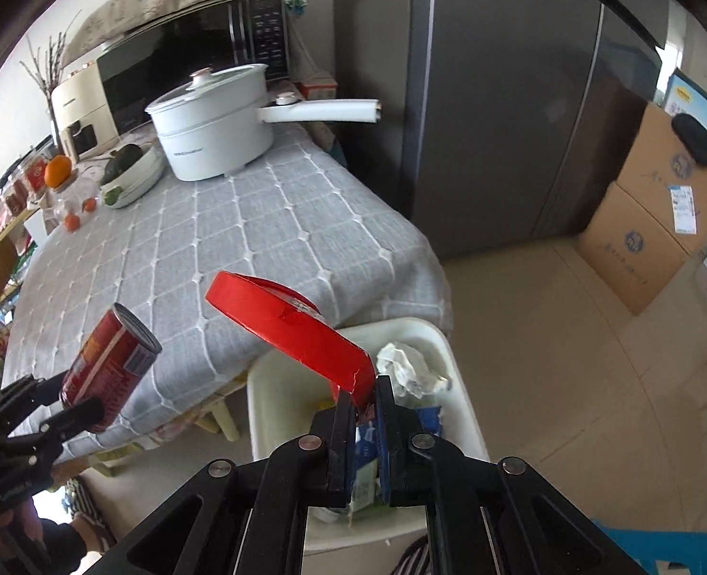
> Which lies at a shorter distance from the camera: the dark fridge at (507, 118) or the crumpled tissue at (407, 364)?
Should be the crumpled tissue.
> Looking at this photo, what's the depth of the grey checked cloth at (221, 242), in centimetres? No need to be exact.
Looks like 36 cm.
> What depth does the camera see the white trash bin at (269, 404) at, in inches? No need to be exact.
I'd say 12 in.
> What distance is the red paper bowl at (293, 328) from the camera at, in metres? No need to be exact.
About 0.10 m.
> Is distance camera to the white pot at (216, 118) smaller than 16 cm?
no
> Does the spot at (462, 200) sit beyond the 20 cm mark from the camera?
yes
